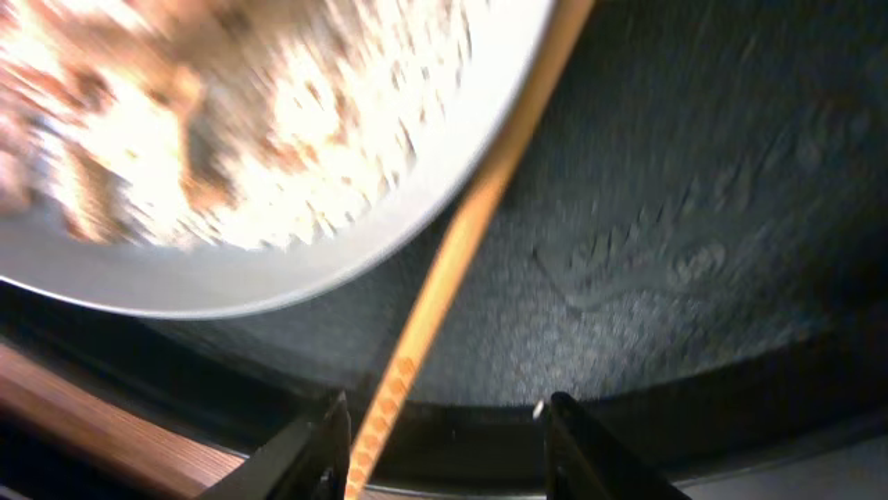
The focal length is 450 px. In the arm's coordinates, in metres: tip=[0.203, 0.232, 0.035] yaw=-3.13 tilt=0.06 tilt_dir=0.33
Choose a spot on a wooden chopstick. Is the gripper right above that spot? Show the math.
Wooden chopstick: at (466, 229)
Where the gripper would land: (448, 304)
Gap right in the image ≈ 0.005 m
Gap up in the image ≈ 0.028 m
Image right, in the arm's axes = (cos(yaw), sin(yaw)) = (cos(-3.13), sin(-3.13)) = (-1.000, -0.012)
Image up, in the arm's axes = (-sin(yaw), cos(yaw)) = (0.012, -1.000)
Move = gap right × image right + gap up × image up = 0.005 × (-1.000, -0.012) + 0.028 × (0.012, -1.000) = (-0.005, -0.028) m
New position = tip + move = (0.203, 0.232) + (-0.005, -0.028) = (0.198, 0.204) m
Length of the move = √((-0.005)² + (-0.028)²) = 0.028 m
Lined up (within 0.02 m)? 0.028 ≥ 0.02, so no
